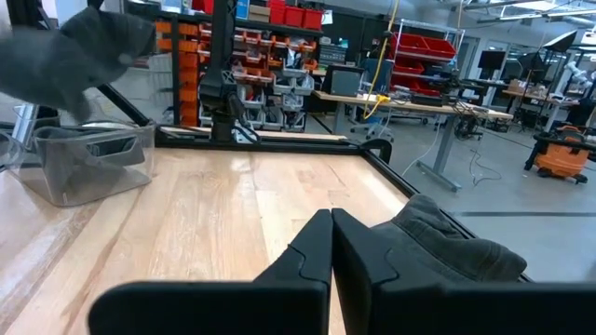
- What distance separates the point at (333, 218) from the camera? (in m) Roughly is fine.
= 0.1
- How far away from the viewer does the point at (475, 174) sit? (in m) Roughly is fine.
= 3.7
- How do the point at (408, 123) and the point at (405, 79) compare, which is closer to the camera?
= point at (405, 79)
